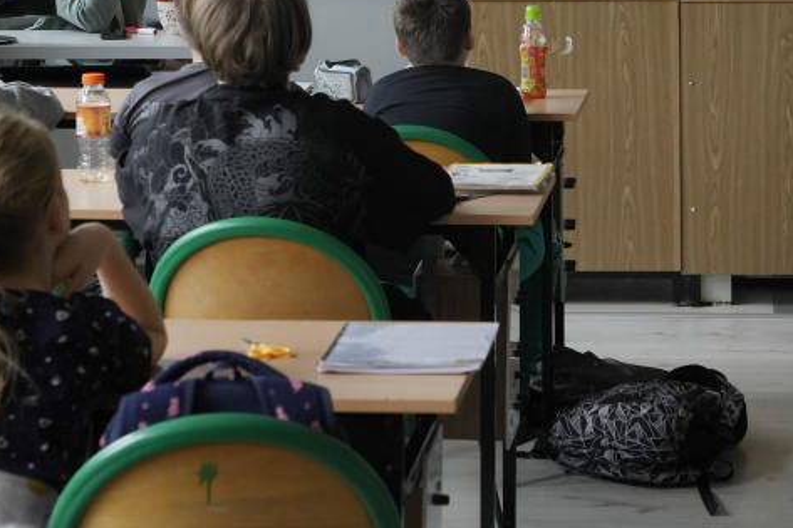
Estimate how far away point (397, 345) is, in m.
2.250
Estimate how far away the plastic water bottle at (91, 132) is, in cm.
377.5
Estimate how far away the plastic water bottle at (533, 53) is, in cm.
452.3
